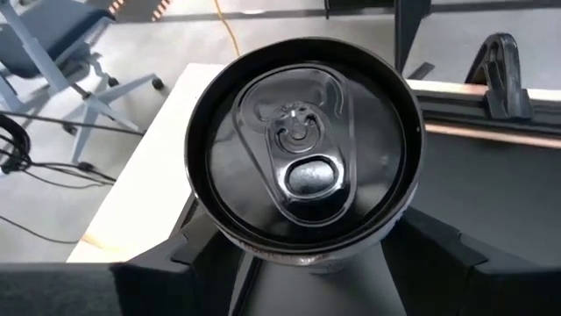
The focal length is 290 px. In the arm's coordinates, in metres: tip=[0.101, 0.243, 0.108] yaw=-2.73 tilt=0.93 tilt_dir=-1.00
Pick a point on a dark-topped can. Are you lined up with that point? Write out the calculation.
Dark-topped can: at (302, 145)
Spot straight below the gripper: (309, 210)
Offset right in the image ≈ 0.005 m, after correcting for the viewing angle (in raw pixels, the point is left of the landing spot)
Offset up in the image ≈ -0.003 m
Image right, in the arm's axes = (cos(yaw), sin(yaw)) = (cos(-2.73), sin(-2.73)) = (-0.916, -0.400)
Image up, in the arm's axes = (-sin(yaw), cos(yaw)) = (0.400, -0.916)
Move = offset right · image right + offset up · image up = 0.005 · (-0.916, -0.400) + (-0.003) · (0.400, -0.916) = (-0.006, 0.001) m
New position = tip + move = (0.101, 0.243) + (-0.006, 0.001) = (0.095, 0.244) m
Length of the move = √((-0.006)² + 0.001²) = 0.006 m
Lined up (within 0.02 m)? 0.006 < 0.02, so yes
